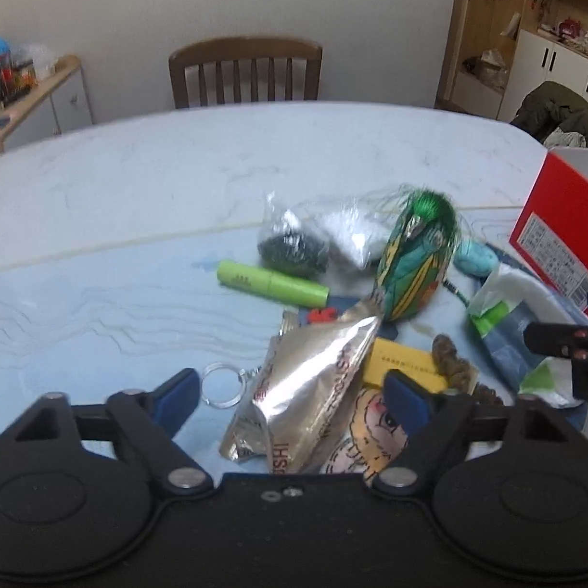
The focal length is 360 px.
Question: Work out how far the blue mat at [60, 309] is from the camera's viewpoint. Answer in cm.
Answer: 23.9 centimeters

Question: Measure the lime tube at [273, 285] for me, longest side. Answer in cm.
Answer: 8.2 centimeters

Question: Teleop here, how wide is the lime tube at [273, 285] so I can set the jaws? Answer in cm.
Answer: 2.0 centimeters

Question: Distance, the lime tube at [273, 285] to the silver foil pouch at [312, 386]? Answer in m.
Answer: 0.111 meters

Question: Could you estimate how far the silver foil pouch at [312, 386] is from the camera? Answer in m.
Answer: 0.147 meters

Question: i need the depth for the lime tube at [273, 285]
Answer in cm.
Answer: 24.6 centimeters

